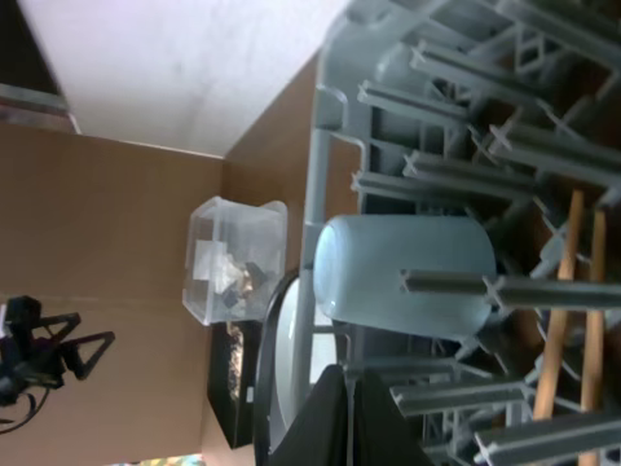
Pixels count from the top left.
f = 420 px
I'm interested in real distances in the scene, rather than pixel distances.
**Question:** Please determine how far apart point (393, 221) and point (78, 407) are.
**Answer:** ~44.5 in

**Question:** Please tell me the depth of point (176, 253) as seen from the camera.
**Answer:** It's about 46.2 in away.

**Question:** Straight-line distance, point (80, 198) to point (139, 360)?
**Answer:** About 17.3 in, straight-line.

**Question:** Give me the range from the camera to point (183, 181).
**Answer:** I'd say 47.0 in.

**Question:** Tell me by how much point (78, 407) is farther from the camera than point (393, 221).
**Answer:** 33.3 in farther.

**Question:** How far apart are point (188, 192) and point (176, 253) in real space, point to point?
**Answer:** Around 6.7 in.

